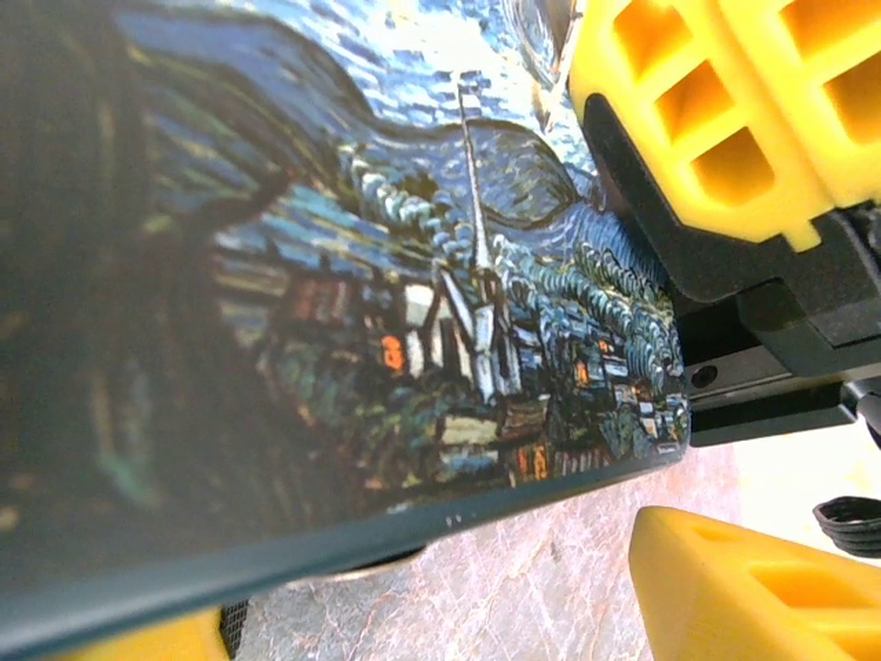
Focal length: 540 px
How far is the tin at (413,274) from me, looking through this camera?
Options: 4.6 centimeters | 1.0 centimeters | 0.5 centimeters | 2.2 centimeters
4.6 centimeters
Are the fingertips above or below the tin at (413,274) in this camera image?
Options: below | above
below
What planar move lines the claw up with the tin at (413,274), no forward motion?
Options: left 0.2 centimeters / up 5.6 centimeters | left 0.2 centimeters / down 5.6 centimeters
left 0.2 centimeters / up 5.6 centimeters
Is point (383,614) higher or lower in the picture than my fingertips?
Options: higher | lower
lower
